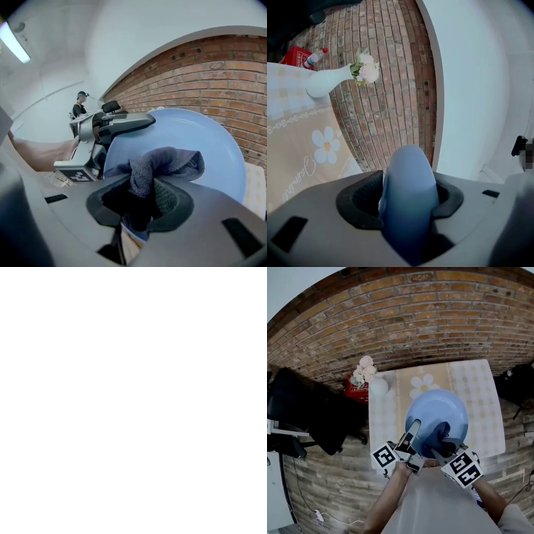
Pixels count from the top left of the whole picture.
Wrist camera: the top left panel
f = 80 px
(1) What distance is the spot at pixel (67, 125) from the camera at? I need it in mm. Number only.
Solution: 1979
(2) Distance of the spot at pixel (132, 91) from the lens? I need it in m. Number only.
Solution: 1.043
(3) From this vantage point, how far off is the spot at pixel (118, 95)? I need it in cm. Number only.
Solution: 145.5
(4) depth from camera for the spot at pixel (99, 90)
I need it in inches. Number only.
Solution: 65.3
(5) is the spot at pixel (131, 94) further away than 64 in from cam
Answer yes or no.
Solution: no
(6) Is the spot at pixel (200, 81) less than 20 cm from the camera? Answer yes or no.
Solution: no
